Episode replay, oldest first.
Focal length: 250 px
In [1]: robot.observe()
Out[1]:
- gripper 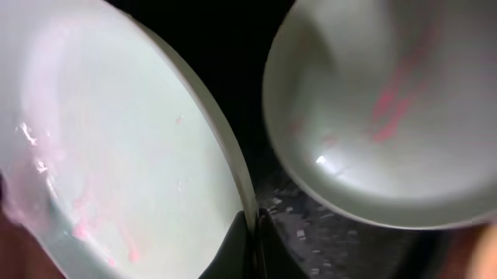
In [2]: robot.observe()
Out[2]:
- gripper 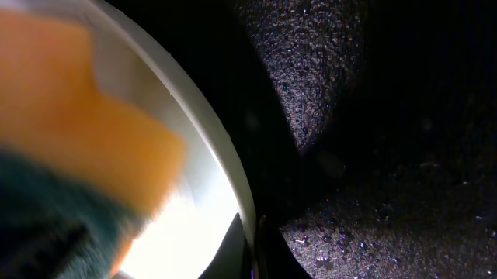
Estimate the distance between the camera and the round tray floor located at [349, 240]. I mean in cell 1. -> About 0.210 m
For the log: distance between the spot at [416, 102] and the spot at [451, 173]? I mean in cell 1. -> About 0.060 m
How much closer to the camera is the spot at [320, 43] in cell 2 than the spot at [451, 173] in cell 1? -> 0.121 m
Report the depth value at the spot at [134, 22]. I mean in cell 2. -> About 0.088 m
